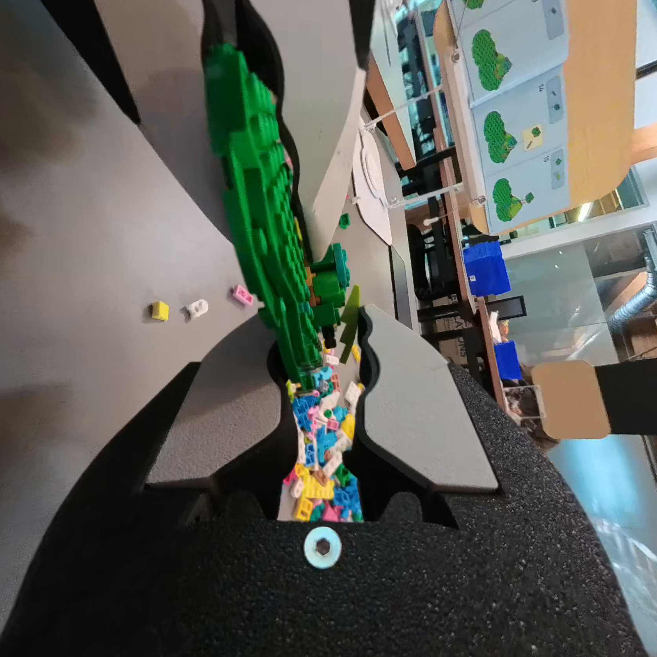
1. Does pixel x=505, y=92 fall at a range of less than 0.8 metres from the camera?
Yes.
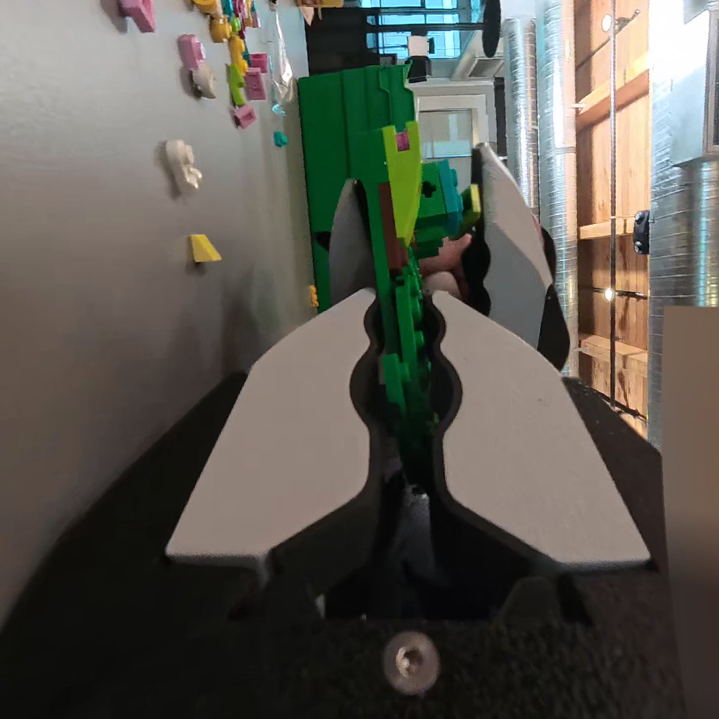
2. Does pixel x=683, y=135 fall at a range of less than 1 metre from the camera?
No.
